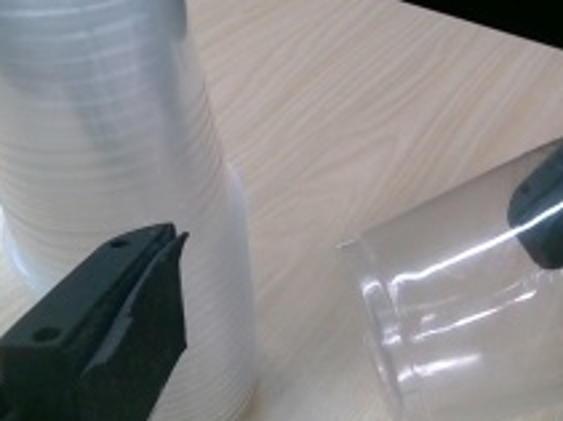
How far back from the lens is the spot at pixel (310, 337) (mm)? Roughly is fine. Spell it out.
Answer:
two hundred fifty-seven millimetres
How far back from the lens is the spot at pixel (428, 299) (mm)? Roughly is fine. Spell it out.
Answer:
one hundred twenty-three millimetres
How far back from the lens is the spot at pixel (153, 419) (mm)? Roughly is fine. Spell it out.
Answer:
two hundred seven millimetres
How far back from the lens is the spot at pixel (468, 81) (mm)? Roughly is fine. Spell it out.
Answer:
four hundred nineteen millimetres
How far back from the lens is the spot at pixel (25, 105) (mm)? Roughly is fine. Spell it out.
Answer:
one hundred thirty-two millimetres
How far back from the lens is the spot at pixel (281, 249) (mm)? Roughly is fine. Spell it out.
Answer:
two hundred ninety-eight millimetres
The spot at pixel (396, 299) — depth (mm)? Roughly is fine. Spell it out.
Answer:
one hundred twenty-four millimetres
